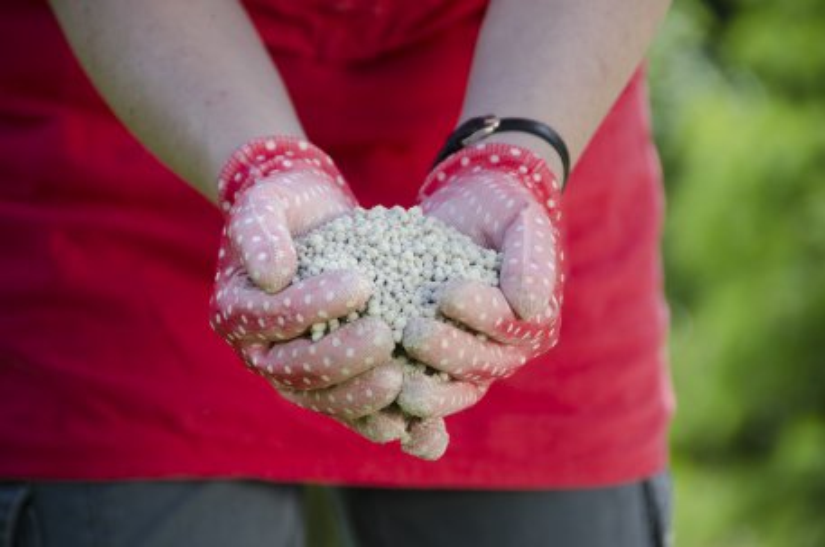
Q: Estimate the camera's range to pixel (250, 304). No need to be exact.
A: about 1.2 m
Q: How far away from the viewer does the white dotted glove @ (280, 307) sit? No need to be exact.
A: about 1.2 m
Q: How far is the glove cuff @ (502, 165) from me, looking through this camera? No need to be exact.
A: about 1.3 m
